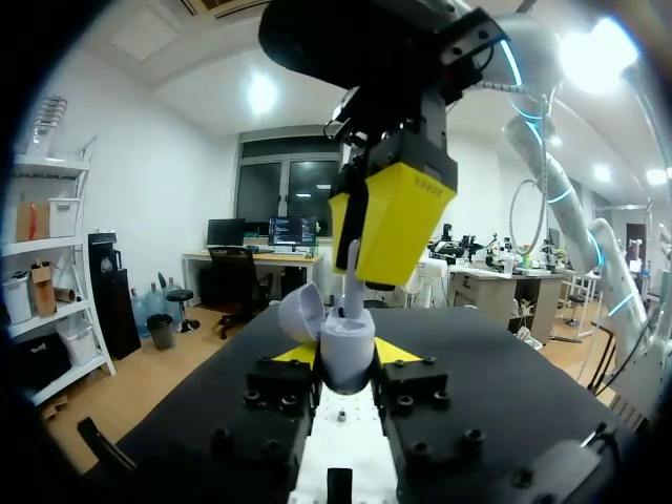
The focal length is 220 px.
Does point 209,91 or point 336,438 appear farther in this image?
point 209,91

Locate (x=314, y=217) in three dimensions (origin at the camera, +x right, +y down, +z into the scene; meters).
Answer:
(-0.346, -0.428, 2.388)

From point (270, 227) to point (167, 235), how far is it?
4.081ft

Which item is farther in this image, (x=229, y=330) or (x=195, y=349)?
(x=229, y=330)

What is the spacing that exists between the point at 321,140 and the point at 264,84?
4.295 feet

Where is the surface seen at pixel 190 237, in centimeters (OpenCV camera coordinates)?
(-193.3, -23.7, 225.3)

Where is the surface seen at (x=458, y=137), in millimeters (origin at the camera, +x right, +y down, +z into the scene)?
(1512, -1615, 2381)

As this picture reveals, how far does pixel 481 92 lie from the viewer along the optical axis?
1.435m

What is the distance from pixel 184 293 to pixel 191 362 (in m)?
0.823

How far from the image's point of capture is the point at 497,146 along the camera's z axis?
7.692 feet

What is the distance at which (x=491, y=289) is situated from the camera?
129.0cm

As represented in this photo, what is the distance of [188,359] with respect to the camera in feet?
4.127

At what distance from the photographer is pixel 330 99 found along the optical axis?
200.0 centimetres

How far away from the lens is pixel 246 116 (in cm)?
218.7

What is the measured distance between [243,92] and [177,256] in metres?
1.973

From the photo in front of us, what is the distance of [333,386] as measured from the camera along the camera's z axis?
95 mm

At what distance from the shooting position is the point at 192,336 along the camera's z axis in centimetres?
161.2

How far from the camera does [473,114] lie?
6.214 ft

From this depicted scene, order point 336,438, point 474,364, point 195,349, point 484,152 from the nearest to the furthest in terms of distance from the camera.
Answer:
point 336,438 → point 474,364 → point 195,349 → point 484,152

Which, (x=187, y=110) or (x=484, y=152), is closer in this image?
(x=187, y=110)

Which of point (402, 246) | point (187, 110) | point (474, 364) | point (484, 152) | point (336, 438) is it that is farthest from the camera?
point (484, 152)

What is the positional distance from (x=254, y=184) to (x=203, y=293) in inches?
68.45

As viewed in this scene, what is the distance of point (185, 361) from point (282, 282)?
1.290m
